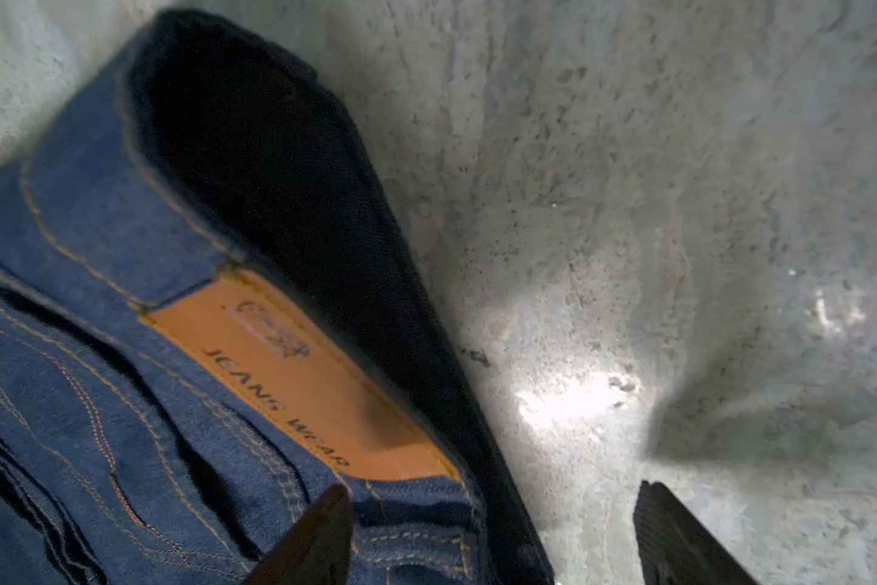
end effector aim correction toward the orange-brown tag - Left: 2.3in, then up: 1.4in
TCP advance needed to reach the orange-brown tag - 0.4in
